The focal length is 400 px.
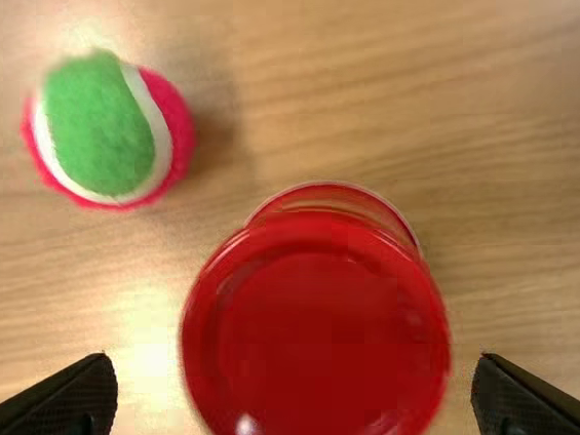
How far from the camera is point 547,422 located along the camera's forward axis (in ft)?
0.213

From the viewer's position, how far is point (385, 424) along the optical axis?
0.286 feet

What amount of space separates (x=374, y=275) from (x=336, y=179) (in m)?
0.119

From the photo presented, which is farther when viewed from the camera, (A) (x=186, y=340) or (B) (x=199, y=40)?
(B) (x=199, y=40)

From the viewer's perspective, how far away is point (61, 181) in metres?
0.161

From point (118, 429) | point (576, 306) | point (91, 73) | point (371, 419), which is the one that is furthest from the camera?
point (118, 429)

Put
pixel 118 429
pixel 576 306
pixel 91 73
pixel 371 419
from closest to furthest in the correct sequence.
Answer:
pixel 371 419 < pixel 91 73 < pixel 576 306 < pixel 118 429

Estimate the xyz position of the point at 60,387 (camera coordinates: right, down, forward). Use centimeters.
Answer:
(-4.3, 3.2, 7.4)

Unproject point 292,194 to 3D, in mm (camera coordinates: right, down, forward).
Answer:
(1, -11, 201)

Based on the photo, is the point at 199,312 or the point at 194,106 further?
the point at 194,106

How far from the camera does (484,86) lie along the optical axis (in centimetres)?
19.2

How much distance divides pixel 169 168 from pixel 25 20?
137 mm

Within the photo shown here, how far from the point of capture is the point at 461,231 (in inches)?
7.60

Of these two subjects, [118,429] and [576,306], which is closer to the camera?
[576,306]

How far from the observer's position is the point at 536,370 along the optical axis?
189 millimetres

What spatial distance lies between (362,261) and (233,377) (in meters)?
0.040

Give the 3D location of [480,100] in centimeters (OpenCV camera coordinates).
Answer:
(9.2, -5.7, 19.2)

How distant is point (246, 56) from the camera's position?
0.206m

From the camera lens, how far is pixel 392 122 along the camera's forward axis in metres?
0.197

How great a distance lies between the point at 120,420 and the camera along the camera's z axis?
0.699ft

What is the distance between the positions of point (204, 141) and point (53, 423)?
0.516ft

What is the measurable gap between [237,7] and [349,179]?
105 millimetres
